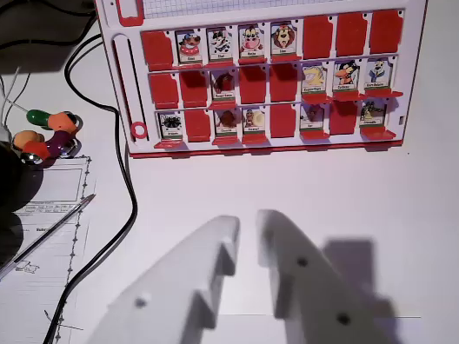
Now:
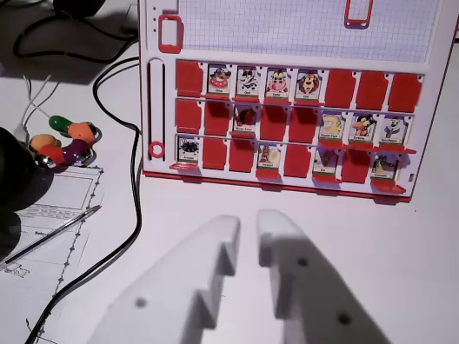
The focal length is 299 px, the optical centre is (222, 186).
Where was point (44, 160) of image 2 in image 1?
[30, 157]
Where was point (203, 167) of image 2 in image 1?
[189, 141]
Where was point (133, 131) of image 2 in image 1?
[112, 113]
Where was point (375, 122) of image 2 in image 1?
[358, 68]
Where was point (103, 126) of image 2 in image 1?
[83, 112]
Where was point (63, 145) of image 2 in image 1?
[45, 139]
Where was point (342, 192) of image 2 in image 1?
[333, 145]
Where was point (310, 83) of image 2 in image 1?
[285, 36]
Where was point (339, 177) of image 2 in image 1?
[327, 131]
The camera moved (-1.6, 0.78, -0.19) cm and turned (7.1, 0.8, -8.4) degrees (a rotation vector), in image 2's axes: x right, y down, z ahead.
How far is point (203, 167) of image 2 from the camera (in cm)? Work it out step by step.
Same point in image 1: (189, 141)
Lens distortion: small
Corrected for the turn = (189, 141) rotated by (-7.1, -0.8, 8.4) degrees = (189, 174)
Parallax in x = 189 - 203 = -14 px
Pixels from centre = 189 - 222 = -33 px
Depth = (focal length * move right - pixels from centre * move ahead) / parallax = (299 * (-1.6) - (-33) * (-0.19)) / (-14) = (-478.4 - 6.27) / (-14) = -484.67 / (-14) = 34.6 cm
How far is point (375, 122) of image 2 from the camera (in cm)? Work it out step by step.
Same point in image 1: (358, 68)
Lens distortion: small
Corrected for the turn = (358, 68) rotated by (-7.1, -0.8, 8.4) degrees = (361, 129)
Parallax in x = 361 - 375 = -14 px
Pixels from centre = 361 - 222 = 139 px
Depth = (focal length * move right - pixels from centre * move ahead) / parallax = (299 * (-1.6) - 139 * (-0.19)) / (-14) = (-478.4 - (-26.41)) / (-14) = -451.99 / (-14) = 32.3 cm
